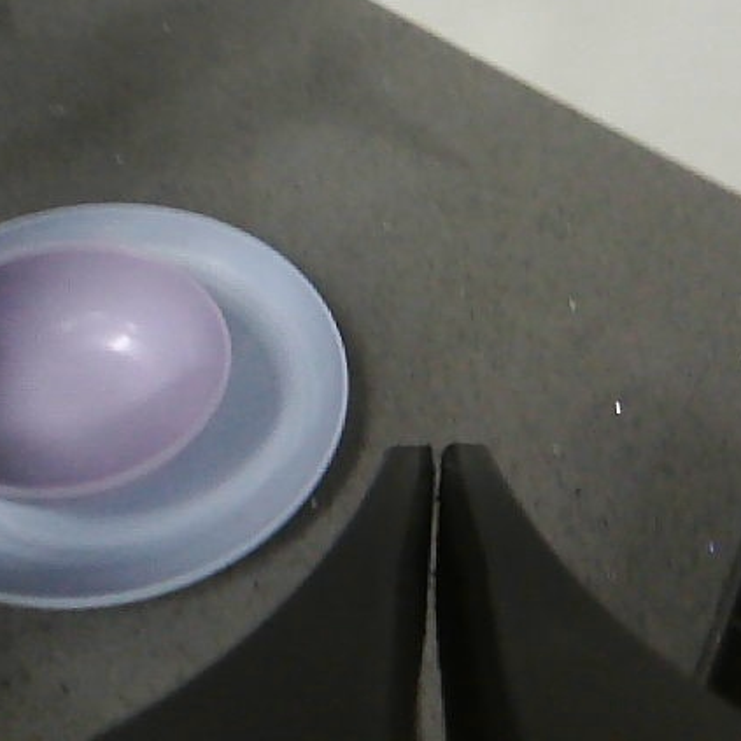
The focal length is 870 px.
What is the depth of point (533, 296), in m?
0.53
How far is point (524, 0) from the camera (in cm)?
63.4
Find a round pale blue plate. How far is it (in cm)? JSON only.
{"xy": [139, 540], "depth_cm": 37.6}
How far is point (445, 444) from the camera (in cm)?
44.9
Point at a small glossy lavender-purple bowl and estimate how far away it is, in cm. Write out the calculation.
Pixel: (69, 365)
Edges: (45, 248), (81, 495)
Size in the image = √((81 − 45)² + (495 − 248)²) = 250 px
Real size ≈ 11.6 cm
Distance from the camera = focal length × real size ÷ size in the image = 870 × 11.6 ÷ 250 = 40.4 cm
